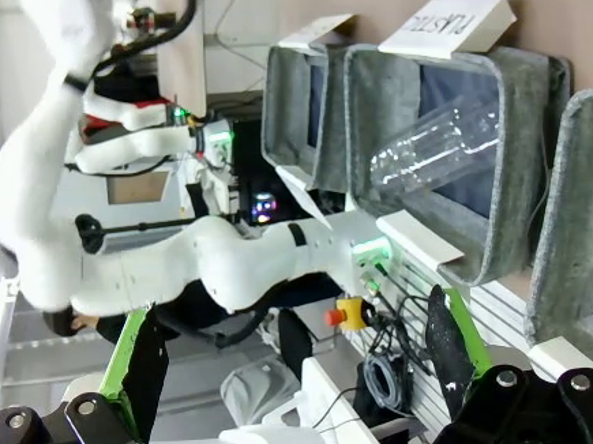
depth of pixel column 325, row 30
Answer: About 74.2 cm from the camera.
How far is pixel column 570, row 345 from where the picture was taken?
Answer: 37.9 cm.
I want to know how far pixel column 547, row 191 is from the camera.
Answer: Roughly 43.8 cm from the viewpoint.
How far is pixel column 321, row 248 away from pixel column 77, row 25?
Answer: Looks like 61.3 cm.
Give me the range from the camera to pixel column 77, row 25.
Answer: 62.0 cm, roughly.
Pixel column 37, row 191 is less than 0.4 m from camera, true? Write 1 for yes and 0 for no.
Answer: 0
